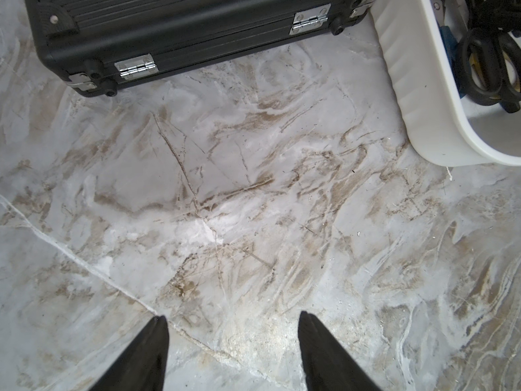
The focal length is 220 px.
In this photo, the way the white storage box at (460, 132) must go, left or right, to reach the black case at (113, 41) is left.
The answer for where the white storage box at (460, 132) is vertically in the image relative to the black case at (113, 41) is down.
